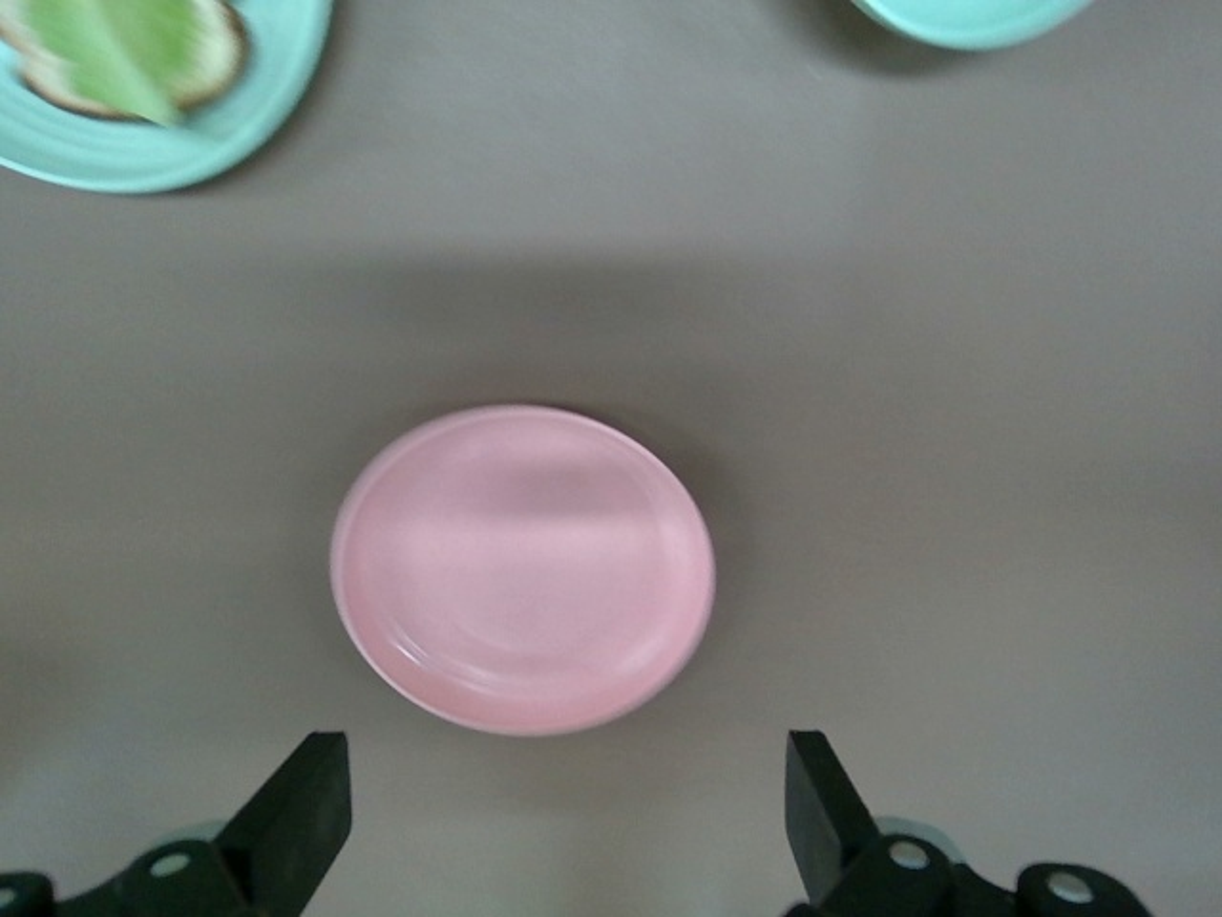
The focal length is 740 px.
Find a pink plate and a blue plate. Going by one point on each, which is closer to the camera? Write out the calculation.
Pink plate: pixel (524, 558), depth ~ 40.7 cm
Blue plate: pixel (52, 144), depth ~ 30.6 cm
Comparison: 30.6 < 40.7
Closer: blue plate
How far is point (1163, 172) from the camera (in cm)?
35.0
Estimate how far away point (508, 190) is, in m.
0.337
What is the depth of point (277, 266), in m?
0.343
